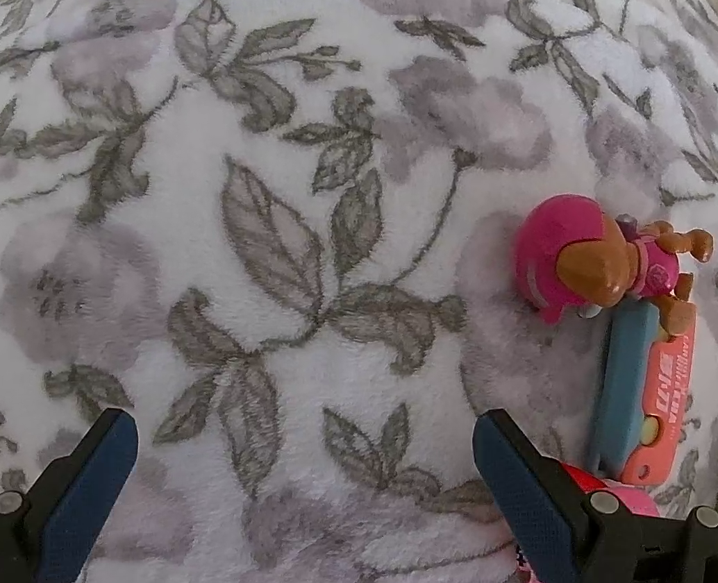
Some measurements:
Let me know whether the point at (x=665, y=264) is farther from the camera than 20 cm. Write 1 for yes and 0 for no. Answer: 0
Tell me the distance from the viewpoint to the point at (x=215, y=81). Answer in cm. Answer: 14.4
What is the distance between the point at (x=68, y=262) and the point at (x=215, y=81), measured point to point? Answer in cm. Answer: 8.9
What is the distance between the camera and the point at (x=623, y=490)? Answer in cm. Answer: 10.9
